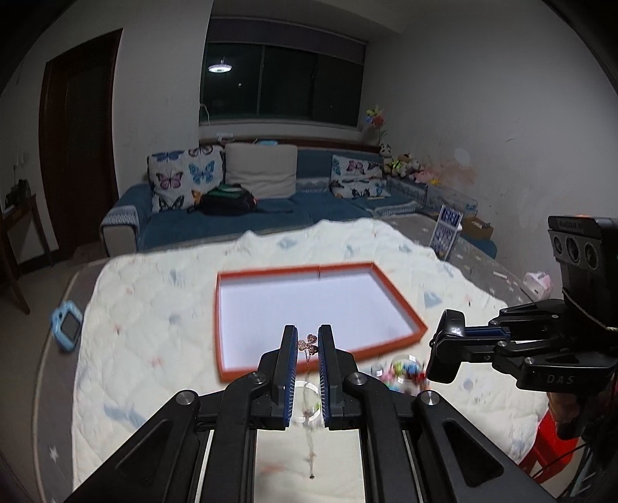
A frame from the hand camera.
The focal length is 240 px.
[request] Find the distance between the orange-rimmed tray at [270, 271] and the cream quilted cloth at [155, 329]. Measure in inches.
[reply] 8.6 inches.
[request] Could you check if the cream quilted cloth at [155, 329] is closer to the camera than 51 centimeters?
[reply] Yes.
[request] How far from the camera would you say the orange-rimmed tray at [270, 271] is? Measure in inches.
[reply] 16.1 inches.
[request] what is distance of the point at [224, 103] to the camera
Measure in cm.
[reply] 196.8 centimeters.
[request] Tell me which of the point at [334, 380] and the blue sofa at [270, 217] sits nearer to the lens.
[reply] The point at [334, 380].
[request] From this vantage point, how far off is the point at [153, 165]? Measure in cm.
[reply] 135.9 centimeters.
